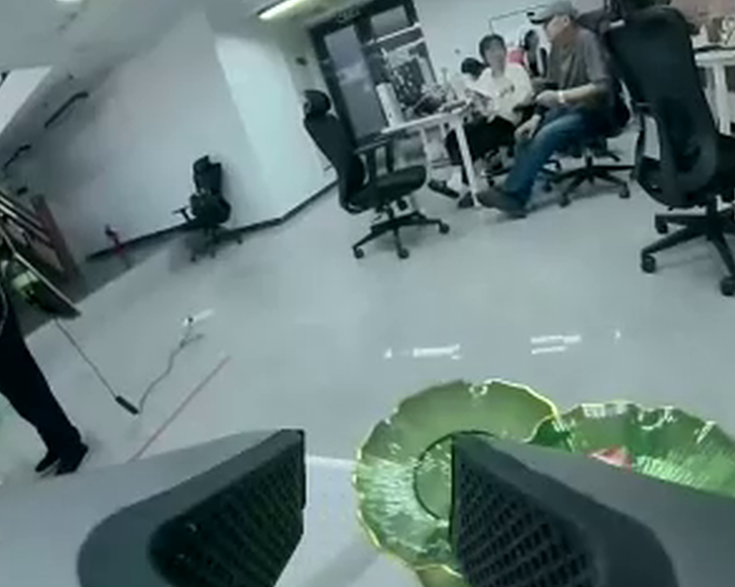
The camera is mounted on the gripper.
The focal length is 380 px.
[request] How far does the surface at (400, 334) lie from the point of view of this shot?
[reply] 163.5cm
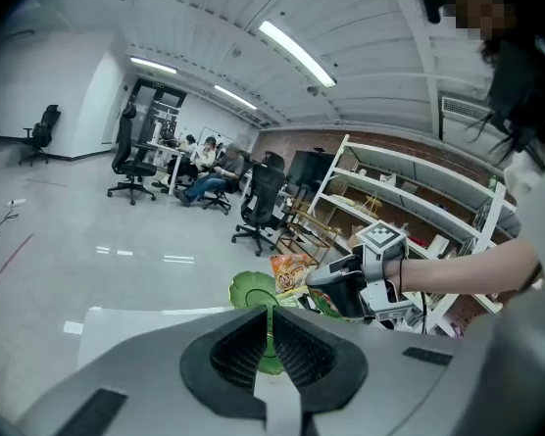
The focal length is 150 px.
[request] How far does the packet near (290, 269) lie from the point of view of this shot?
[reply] 29.0cm
